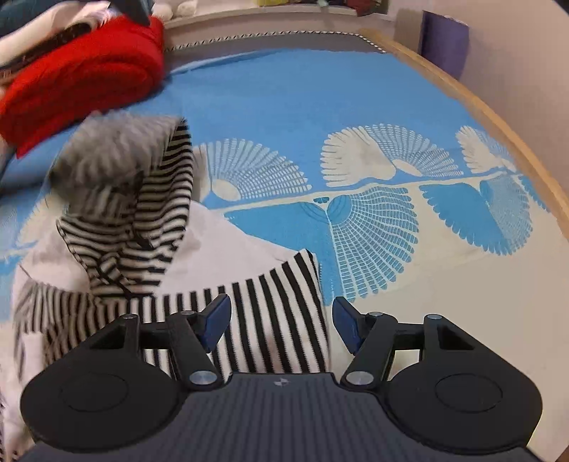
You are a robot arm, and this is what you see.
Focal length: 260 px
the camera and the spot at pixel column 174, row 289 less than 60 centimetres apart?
yep
